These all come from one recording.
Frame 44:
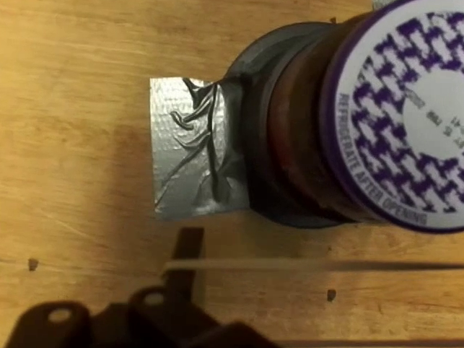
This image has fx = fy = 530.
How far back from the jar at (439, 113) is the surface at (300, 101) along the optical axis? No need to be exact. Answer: 0.02 m.
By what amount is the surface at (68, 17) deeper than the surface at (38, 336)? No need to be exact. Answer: 0.16 m.
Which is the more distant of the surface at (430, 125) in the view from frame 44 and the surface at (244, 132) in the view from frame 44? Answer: The surface at (244, 132) in the view from frame 44.
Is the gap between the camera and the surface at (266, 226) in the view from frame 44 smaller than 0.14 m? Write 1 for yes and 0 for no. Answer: 0
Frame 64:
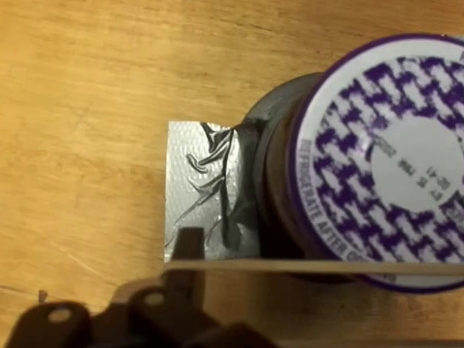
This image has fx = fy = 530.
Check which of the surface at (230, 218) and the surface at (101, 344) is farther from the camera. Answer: The surface at (230, 218).
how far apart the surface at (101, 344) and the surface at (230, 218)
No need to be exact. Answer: 0.17 m.
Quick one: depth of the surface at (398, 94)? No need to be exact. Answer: 0.13 m.
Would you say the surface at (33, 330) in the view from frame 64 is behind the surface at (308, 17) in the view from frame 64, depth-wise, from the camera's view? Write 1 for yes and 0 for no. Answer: 0
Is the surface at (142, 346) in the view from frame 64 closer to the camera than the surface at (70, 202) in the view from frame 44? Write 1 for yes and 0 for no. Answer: 1
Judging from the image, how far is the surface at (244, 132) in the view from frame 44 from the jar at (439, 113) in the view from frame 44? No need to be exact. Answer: 0.12 m.
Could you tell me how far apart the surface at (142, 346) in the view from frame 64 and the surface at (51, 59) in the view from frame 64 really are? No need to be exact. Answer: 0.21 m.
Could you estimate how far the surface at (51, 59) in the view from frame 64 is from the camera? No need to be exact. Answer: 0.28 m.
